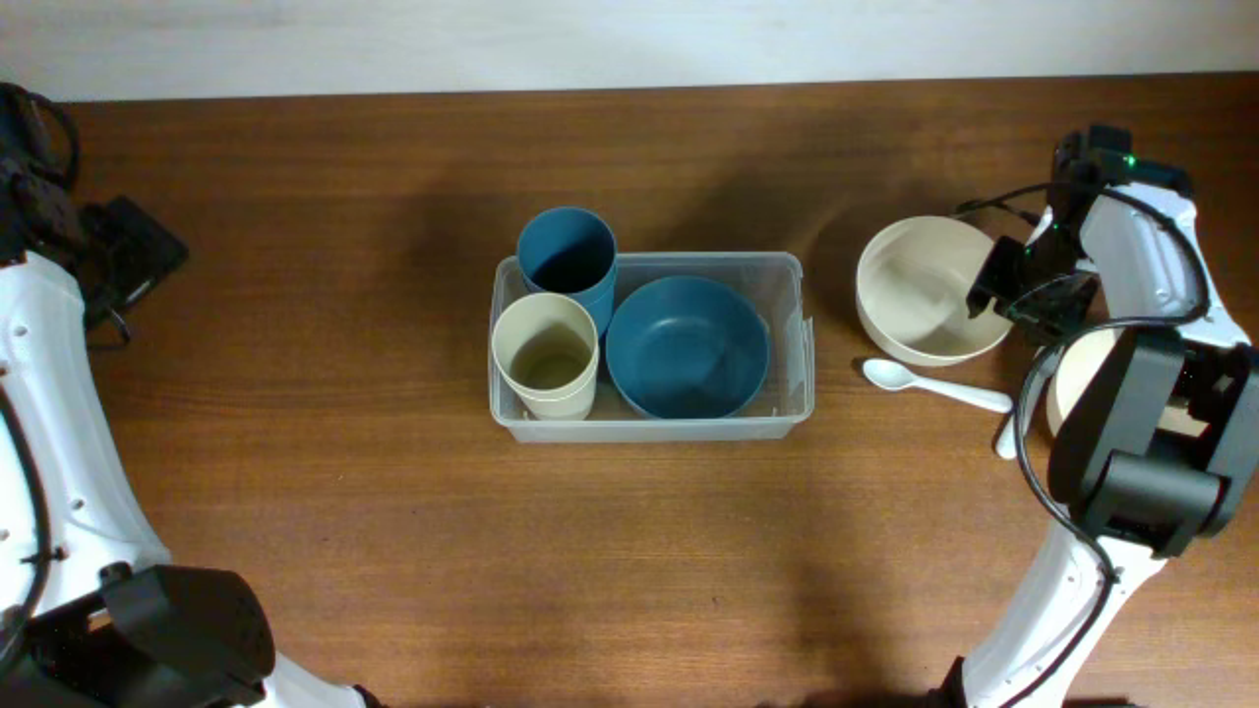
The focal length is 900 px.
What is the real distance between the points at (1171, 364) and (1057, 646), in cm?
22.2
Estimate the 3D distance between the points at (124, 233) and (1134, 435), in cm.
68.5
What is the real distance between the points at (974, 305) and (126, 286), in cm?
73.2
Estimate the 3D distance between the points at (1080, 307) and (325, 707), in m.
0.732
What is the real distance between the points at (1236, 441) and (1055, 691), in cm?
23.1
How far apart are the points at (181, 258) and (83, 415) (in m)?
0.254
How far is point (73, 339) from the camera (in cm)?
47.2
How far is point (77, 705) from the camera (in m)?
0.426
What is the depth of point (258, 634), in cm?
49.4
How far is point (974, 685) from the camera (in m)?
0.676
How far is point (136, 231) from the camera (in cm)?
66.5
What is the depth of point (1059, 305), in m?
0.833
